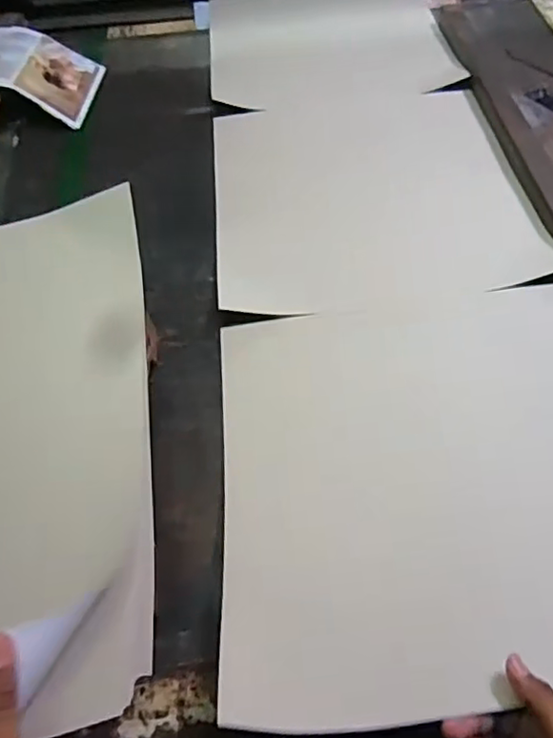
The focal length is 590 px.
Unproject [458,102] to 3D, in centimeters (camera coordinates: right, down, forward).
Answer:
(30.9, -45.3, 95.1)

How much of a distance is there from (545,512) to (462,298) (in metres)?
0.282

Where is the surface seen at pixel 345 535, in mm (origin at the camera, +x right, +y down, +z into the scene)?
(93, 215, 789)

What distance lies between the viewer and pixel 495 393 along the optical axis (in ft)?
2.388

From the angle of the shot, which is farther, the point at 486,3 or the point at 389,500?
the point at 486,3

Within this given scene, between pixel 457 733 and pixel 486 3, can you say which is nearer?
pixel 457 733

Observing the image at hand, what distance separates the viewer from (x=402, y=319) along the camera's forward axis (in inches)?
31.04

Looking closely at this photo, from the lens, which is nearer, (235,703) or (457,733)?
(457,733)

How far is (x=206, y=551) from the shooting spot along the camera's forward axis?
1.955 ft

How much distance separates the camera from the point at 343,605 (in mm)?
768

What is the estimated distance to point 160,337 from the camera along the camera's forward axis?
2.412 ft

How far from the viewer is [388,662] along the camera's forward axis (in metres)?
0.738

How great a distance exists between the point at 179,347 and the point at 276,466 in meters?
0.211

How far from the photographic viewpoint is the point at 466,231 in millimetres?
798

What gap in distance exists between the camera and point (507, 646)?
2.259ft

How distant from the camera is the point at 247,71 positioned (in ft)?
3.492

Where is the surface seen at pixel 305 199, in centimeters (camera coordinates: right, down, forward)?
(4.6, -25.8, 88.3)

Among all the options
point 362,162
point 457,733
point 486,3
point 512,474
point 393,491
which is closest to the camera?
point 457,733

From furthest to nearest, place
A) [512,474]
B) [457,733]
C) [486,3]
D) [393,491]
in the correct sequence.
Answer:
1. [486,3]
2. [393,491]
3. [512,474]
4. [457,733]

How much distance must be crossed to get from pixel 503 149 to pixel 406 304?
29.9 cm

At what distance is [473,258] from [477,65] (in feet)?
1.462

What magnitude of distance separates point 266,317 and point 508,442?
0.344m

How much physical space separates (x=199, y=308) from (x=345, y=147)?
1.324 ft
